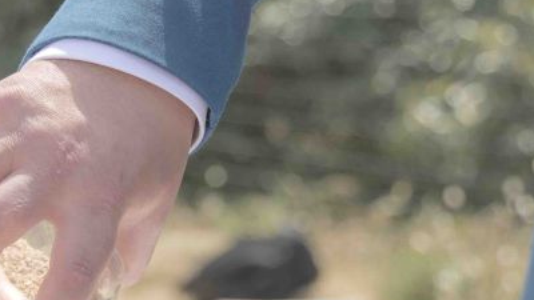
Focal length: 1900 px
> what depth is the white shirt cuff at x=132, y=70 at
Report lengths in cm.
97.5
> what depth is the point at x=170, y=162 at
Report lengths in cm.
97.8
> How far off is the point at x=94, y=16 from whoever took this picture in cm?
99.4
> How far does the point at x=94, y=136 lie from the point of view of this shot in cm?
93.1
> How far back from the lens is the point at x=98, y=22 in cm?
98.7
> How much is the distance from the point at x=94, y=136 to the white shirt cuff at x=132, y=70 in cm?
6.1
